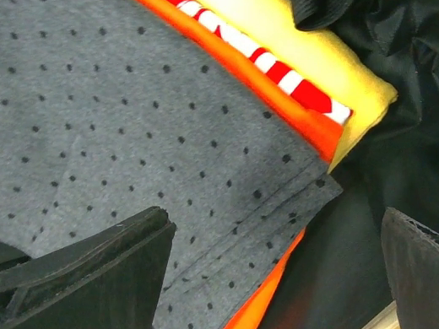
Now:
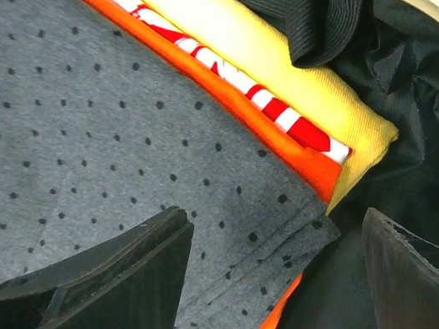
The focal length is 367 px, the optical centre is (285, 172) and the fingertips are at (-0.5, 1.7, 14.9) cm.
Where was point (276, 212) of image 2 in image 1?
[279, 170]
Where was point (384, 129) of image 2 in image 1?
[384, 91]
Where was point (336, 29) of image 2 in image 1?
out of view
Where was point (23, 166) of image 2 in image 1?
[32, 131]
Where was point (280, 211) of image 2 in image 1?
[284, 170]
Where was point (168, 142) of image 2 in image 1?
[175, 105]
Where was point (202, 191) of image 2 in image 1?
[209, 153]
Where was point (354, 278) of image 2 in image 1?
[356, 232]
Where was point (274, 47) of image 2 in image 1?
[277, 10]
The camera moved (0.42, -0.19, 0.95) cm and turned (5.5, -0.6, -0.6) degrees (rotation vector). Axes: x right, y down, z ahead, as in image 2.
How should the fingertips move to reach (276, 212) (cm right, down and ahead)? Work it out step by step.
Same point in image 1: (279, 170)
Lens distortion: small
Without the rotation = (279, 170) rotated by (-5.5, 0.6, 0.6) degrees = (283, 205)
Disparity in x = 283 - 276 = 7 px, too small to triangulate
Estimated depth: about 16.3 cm
Right of the camera = (x - centre x) * depth / focal length = (276 - 285) * 16.3 / 367 = -0.4 cm
Down from the camera = (y - centre y) * depth / focal length = (212 - 172) * 16.3 / 367 = 1.8 cm
From the fingertips = (right, down, depth) - fingertips = (-0.4, 1.8, 16.3) - (-0.5, 1.7, 14.9) = (0.1, 0.1, 1.4) cm
Between the fingers? maybe
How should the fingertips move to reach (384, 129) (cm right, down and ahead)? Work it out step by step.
Same point in image 1: (384, 91)
Lens distortion: small
Without the rotation = (384, 91) rotated by (-5.5, 0.6, 0.6) degrees = (387, 128)
Disparity in x = 387 - 384 = 3 px, too small to triangulate
Estimated depth: about 18.8 cm
Right of the camera = (x - centre x) * depth / focal length = (384 - 285) * 18.8 / 367 = 5.1 cm
Down from the camera = (y - centre y) * depth / focal length = (129 - 172) * 18.8 / 367 = -2.2 cm
From the fingertips = (right, down, depth) - fingertips = (5.1, -2.2, 18.8) - (-0.5, 1.7, 14.9) = (5.6, -3.9, 3.9) cm
Between the fingers? no
